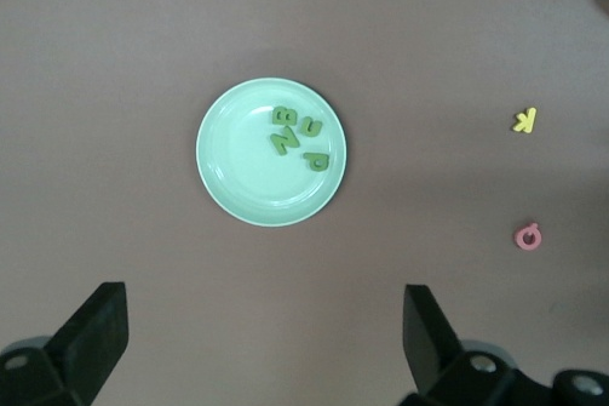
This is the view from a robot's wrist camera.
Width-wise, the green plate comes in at 198 millimetres.
